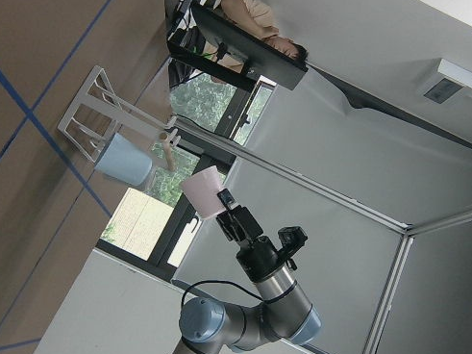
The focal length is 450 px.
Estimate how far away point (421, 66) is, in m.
2.659
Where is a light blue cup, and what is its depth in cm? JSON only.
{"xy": [123, 160], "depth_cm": 76.7}
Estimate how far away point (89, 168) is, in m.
1.007
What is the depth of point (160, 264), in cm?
275.8
